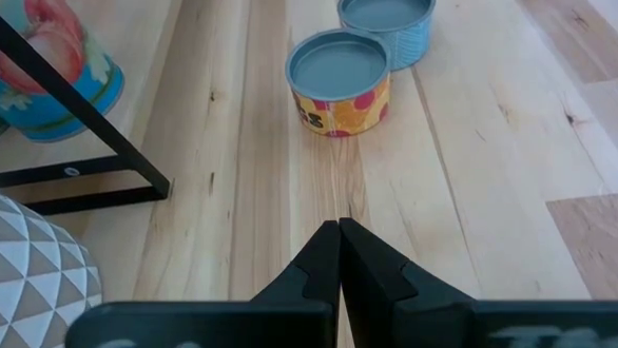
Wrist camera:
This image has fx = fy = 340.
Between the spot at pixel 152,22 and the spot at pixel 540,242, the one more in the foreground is the spot at pixel 540,242.
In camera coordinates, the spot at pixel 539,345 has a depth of 37 mm.
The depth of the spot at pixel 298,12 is 303 mm.
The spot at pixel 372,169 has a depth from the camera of 201 mm.
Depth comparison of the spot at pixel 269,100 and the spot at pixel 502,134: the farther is the spot at pixel 269,100.
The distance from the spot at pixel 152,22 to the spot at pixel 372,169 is 189 mm.
